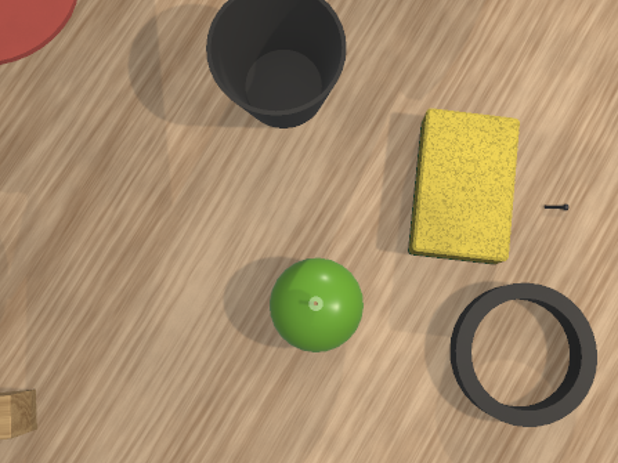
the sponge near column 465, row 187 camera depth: 0.477m
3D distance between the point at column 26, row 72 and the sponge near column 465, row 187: 0.336m
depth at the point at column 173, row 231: 0.511m
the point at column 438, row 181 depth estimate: 0.478m
